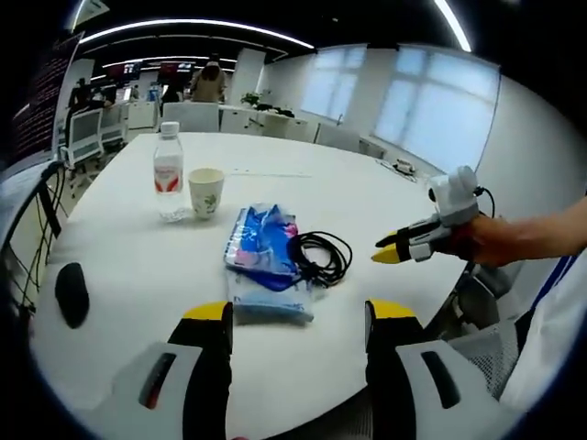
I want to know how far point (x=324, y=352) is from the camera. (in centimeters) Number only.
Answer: 19.1
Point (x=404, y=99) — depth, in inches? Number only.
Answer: 82.9
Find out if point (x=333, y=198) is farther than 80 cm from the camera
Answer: no
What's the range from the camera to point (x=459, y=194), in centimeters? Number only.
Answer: 18.4
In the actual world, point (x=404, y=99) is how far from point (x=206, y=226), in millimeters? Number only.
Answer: 2990
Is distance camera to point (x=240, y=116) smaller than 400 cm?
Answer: yes
